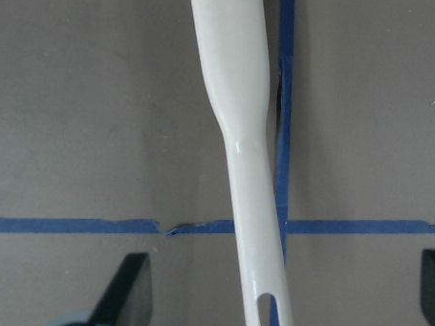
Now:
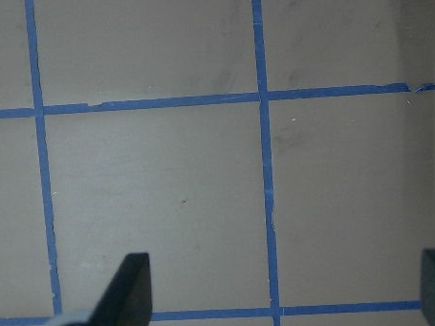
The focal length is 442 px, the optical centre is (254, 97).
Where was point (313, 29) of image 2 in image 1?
[7, 125]
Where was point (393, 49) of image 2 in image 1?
[135, 167]
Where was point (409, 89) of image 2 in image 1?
[157, 230]
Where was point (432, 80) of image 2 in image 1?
[193, 219]
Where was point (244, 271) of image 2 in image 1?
out of view
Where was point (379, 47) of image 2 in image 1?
[113, 162]
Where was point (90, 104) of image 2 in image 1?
out of view
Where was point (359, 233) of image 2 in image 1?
out of view
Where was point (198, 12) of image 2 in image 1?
out of view
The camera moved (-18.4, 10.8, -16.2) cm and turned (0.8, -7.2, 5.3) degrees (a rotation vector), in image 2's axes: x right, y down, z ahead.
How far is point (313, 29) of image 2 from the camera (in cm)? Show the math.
In image 1: (7, 125)
Lens distortion: small
With the camera's turn undone = (7, 125) rotated by (-0.8, 7.2, -5.3) degrees = (79, 148)
Parallax in x = 79 − 313 = -234 px
Pixels from centre = 79 − 254 = -175 px
Depth = (focal length × move right − pixels from centre × move ahead) ÷ parallax = (442 × (-18.4) − (-175) × (-16.2)) ÷ (-234) = (-8132.8 − 2835) ÷ (-234) = -10967.8 ÷ (-234) = 46.9 cm
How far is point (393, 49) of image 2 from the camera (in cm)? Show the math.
In image 1: (135, 167)
Lens distortion: small
With the camera's turn undone = (135, 167) rotated by (-0.8, 7.2, -5.3) degrees = (200, 179)
Parallax in x = 200 − 393 = -193 px
Pixels from centre = 200 − 254 = -54 px
Depth = (focal length × move right − pixels from centre × move ahead) ÷ parallax = (442 × (-18.4) − (-54) × (-16.2)) ÷ (-193) = (-8132.8 − 874.8) ÷ (-193) = -9007.6 ÷ (-193) = 46.7 cm
